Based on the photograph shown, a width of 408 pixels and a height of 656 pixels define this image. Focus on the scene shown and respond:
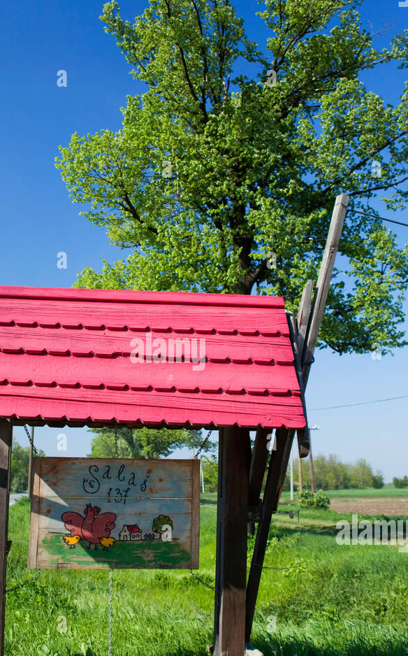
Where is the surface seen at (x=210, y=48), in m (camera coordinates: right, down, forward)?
(0.15, -7.65, 16.96)

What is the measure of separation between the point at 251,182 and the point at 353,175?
274 centimetres

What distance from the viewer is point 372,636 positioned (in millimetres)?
6359

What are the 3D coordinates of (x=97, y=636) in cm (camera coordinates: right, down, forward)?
(-116, 336, 603)

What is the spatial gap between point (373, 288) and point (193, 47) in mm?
8125

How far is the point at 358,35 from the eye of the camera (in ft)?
54.9

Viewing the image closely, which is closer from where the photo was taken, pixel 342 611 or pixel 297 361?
pixel 297 361

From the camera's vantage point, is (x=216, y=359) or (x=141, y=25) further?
(x=141, y=25)

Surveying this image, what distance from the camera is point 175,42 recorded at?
16.2m

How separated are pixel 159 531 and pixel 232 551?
0.62 metres

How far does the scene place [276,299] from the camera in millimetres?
5219

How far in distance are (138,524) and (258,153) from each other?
39.8 ft

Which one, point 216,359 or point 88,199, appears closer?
point 216,359

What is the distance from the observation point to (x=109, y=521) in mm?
4625

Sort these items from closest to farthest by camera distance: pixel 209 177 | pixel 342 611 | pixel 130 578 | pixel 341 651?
pixel 341 651 < pixel 342 611 < pixel 130 578 < pixel 209 177

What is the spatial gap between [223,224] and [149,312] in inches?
460

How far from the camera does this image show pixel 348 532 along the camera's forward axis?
19.4 m

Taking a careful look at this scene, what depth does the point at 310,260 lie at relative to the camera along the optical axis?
14.3 meters

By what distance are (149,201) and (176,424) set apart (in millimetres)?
13441

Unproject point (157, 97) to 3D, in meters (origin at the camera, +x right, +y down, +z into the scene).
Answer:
(-1.33, -6.41, 17.00)

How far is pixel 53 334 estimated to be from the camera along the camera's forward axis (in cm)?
462

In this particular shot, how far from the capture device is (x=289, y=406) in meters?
4.43

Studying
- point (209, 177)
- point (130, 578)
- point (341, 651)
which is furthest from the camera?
point (209, 177)
